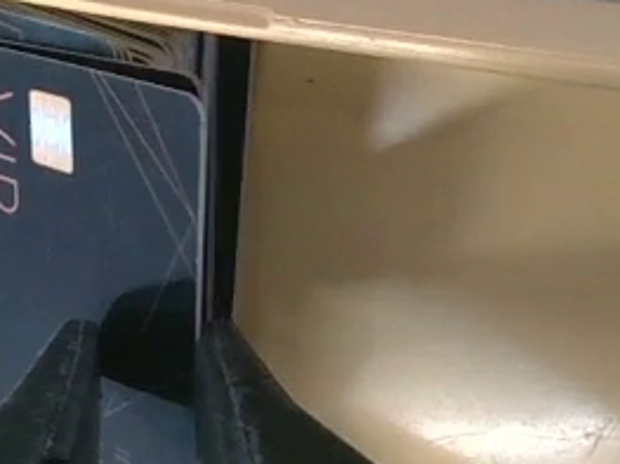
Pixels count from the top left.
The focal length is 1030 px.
Depth reading at the surface at column 246, row 326 in inches?
=> 7 inches.
The surface at column 81, row 295 — depth in inches?
=> 6 inches.
Estimate depth: the surface at column 213, row 399. (in inches)
=> 4 inches.
Who is nearer to the camera, the surface at column 182, row 121 or the surface at column 498, row 321?
=> The surface at column 182, row 121.
What's the distance from my viewpoint to the surface at column 50, row 135 in inches?
=> 6 inches.
